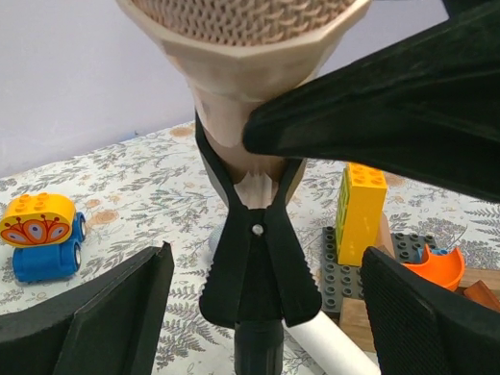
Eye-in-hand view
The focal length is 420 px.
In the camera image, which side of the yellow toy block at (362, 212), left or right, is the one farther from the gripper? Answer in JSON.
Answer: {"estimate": "right"}
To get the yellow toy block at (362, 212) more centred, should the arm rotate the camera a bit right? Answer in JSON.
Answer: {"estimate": "yes"}
